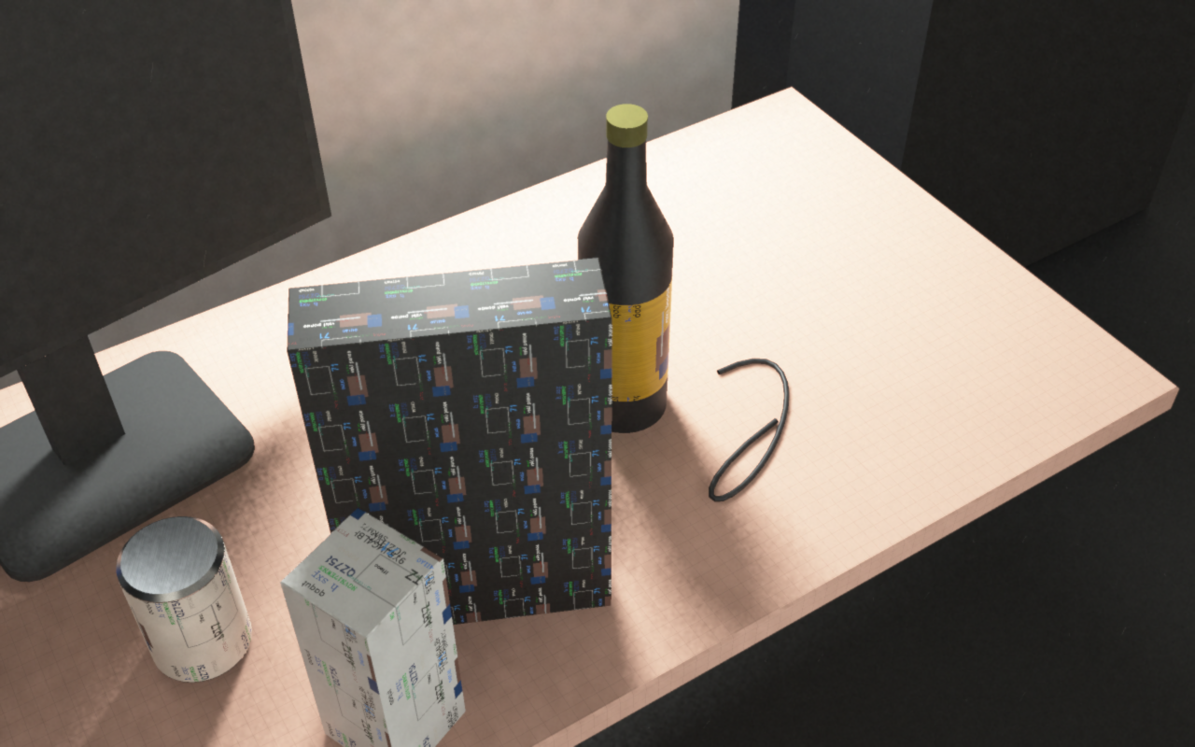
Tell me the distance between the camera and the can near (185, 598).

Roughly 36.1 in.

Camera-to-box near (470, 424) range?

Roughly 34.2 in.

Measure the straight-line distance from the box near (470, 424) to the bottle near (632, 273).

Roughly 8.8 in.

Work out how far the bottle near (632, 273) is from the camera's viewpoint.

Roughly 40.5 in.

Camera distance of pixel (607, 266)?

Roughly 40.5 in.

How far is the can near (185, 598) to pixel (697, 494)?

Roughly 16.4 in.

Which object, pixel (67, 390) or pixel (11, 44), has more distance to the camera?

Pixel (67, 390).

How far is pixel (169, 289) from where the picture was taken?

Roughly 42.6 in.

